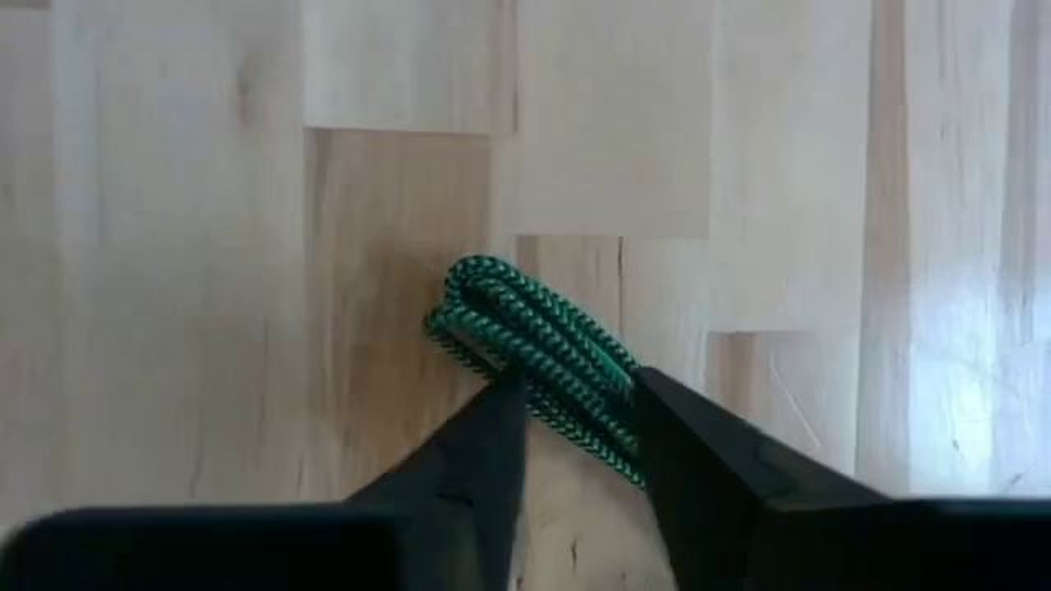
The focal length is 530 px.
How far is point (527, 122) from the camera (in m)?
0.112
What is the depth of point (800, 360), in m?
0.128
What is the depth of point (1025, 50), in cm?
13.7
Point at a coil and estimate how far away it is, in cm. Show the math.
Pixel: (491, 304)
Endpoints: (529, 402), (590, 318)
Apparent span = sqrt((590 - 529)**2 + (402 - 318)**2) = 104 px
Real span ~ 2.0 cm
Distance from the camera = focal length * real span / apparent span = 530 * 2.0 / 104 = 10.2 cm
